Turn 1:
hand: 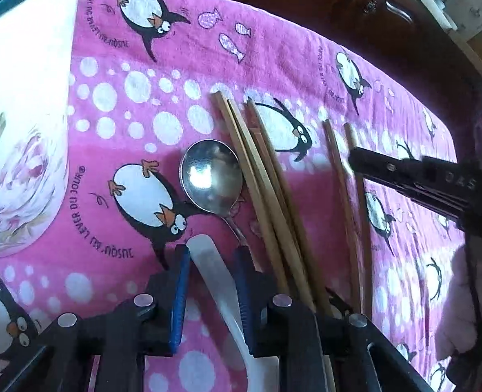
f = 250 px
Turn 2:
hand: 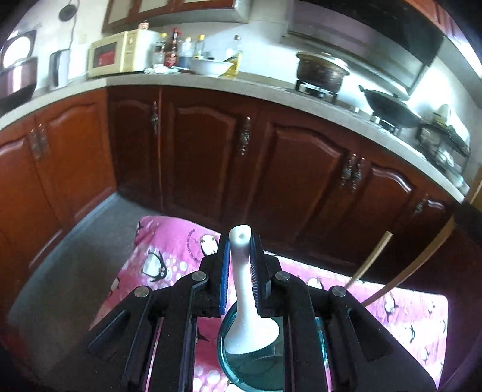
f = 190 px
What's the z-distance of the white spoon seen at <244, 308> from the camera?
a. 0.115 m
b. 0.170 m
a

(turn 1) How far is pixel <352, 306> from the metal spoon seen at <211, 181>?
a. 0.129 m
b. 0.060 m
a

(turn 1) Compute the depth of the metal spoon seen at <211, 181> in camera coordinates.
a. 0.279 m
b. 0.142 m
b

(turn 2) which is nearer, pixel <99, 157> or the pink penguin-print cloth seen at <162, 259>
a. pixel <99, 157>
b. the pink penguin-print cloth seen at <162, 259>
b

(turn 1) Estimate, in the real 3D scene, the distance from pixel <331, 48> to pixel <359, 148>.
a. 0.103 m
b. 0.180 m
a

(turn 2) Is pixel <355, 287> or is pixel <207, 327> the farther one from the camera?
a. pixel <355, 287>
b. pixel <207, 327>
a

